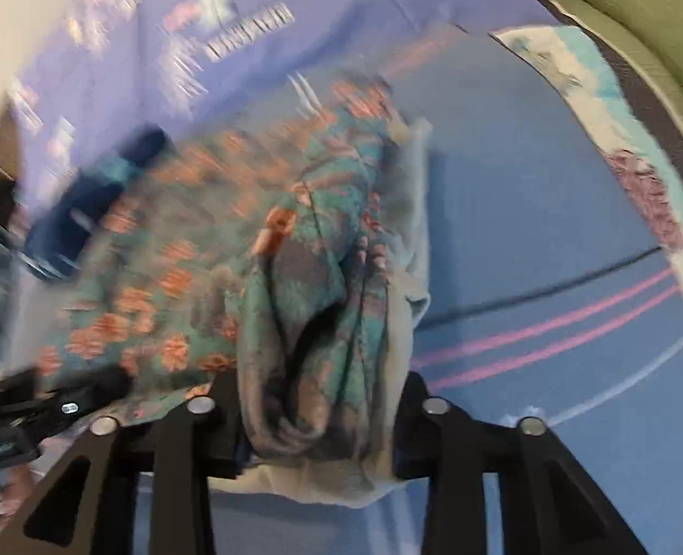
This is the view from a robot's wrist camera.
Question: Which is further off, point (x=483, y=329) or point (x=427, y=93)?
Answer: Point (x=427, y=93) is deeper.

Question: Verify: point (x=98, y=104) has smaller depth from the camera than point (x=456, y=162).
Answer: No

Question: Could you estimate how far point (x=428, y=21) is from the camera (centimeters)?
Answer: Approximately 36.3 centimetres.

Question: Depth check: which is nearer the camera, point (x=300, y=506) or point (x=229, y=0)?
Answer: It looks like point (x=300, y=506) is nearer.

